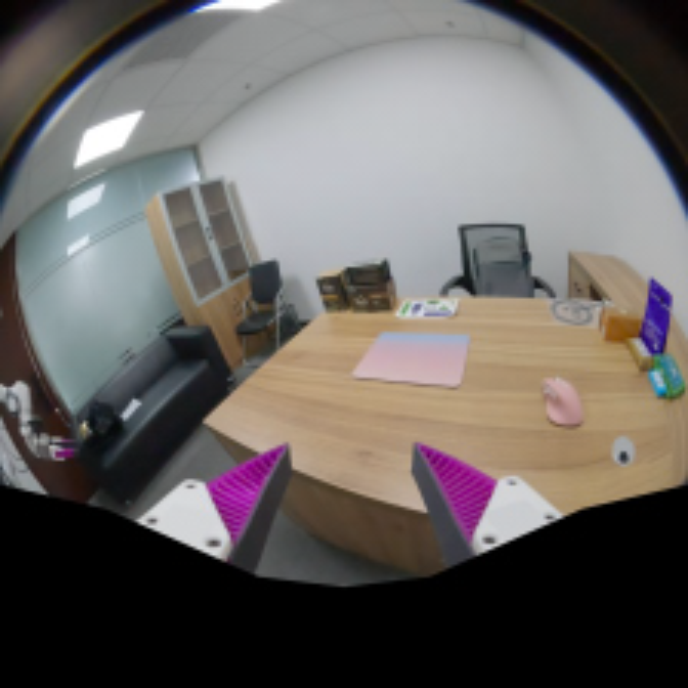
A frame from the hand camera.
| can see the black sofa | yes |
| depth at the wooden table located at [339, 425] (centimetres) | 51 |
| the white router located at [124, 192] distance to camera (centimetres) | white router not found |
| pink mouse mat pixel | [413, 360] |
